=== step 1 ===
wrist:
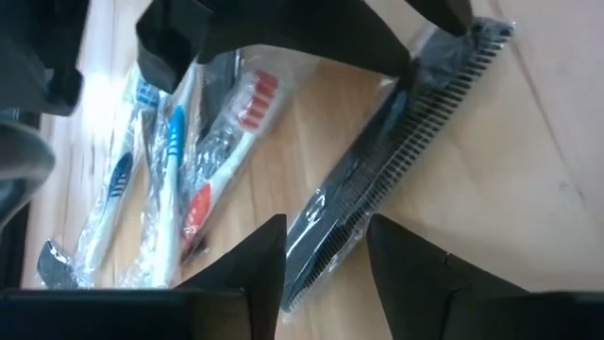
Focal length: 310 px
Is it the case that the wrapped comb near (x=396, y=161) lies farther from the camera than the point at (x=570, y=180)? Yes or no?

Yes

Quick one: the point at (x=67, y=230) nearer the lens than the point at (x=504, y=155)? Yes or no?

No

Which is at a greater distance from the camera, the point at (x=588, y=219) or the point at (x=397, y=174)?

The point at (x=397, y=174)

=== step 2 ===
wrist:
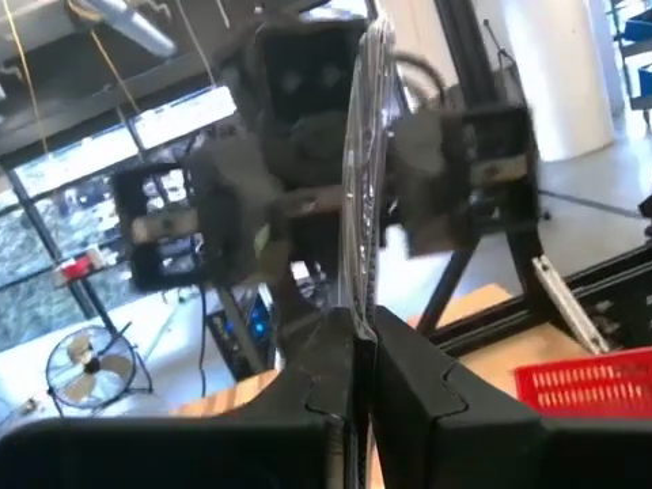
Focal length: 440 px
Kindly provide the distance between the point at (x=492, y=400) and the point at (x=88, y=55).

458.1 centimetres

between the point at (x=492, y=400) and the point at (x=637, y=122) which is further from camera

The point at (x=637, y=122)

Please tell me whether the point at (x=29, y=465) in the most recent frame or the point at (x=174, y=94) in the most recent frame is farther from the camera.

The point at (x=174, y=94) in the most recent frame

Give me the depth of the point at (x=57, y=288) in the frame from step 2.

414.9 centimetres

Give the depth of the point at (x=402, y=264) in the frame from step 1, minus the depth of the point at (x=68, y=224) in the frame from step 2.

-396.4 centimetres

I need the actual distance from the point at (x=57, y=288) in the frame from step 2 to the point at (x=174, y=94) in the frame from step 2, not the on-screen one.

215.0 centimetres

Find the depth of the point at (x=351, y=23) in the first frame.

9.8 centimetres

